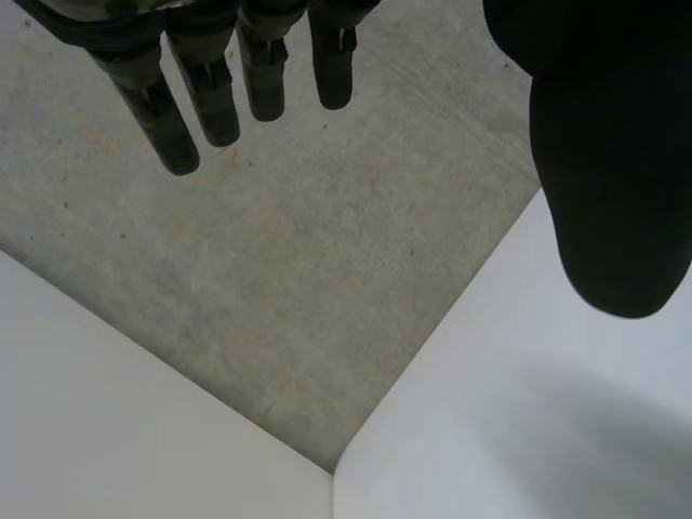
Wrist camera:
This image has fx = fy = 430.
what's the real distance point 341,378 to point 347,234
Use centimetres. Round it. Say it as you would aloud.
Answer:
twenty-three centimetres
How much distance separates the camera from point 338,415 in centimetres? Round it. Say it as you would aloud.
Answer:
sixty-seven centimetres
Which is closer to the camera if you compare point 347,234 and point 170,411?
Answer:
point 170,411
Which is more close to camera, point 456,336 or point 40,402?
Answer:
point 40,402
How far away from the viewer does point 656,398 sit in centimetres? Round it. Say it as you would aloud.
Answer:
twenty-five centimetres
Estimate how far from the lens point 341,378 is. Use centimetres. Round it. Say it as you would aloud.
Answer:
sixty-seven centimetres
I want to know how far point 40,402 is from point 656,398. Use centimetres. Round it. Say it as you would aloud.
Answer:
fifty-three centimetres
